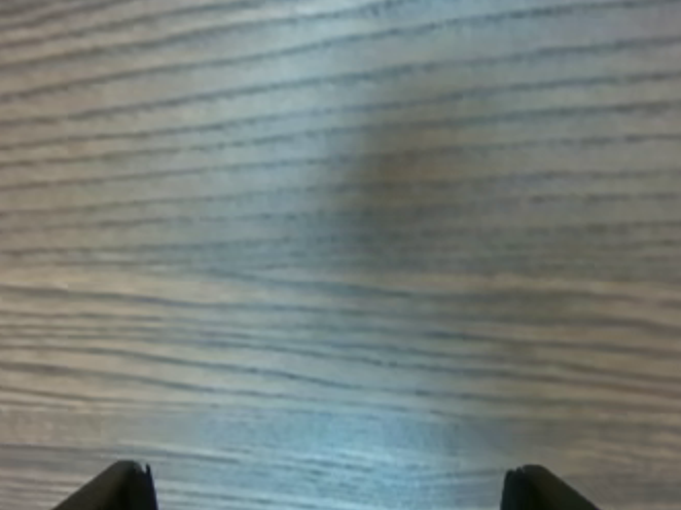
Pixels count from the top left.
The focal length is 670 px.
In the actual world, the spot at pixel <85, 142> is how far from the spot at pixel <52, 476>?
=> The real-world distance between the spot at pixel <85, 142> and the spot at pixel <52, 476> is approximately 13.3 cm.
In the actual world, the spot at pixel <56, 7> is how far from the spot at pixel <42, 474>?
=> The real-world distance between the spot at pixel <56, 7> and the spot at pixel <42, 474> is approximately 17.5 cm.
In the actual world, the spot at pixel <640, 430> is how far from the spot at pixel <525, 274>?
=> The real-world distance between the spot at pixel <640, 430> and the spot at pixel <525, 274> is approximately 7.0 cm.
How much further away from here is the spot at pixel <52, 476> than the spot at pixel <525, 274>?
=> The depth gap between the spot at pixel <525, 274> and the farther spot at pixel <52, 476> is 3.9 cm.
What's the distance from my viewpoint to the spot at pixel <56, 7>?
=> From the viewpoint of this photo, the spot at pixel <56, 7> is 21.1 cm away.
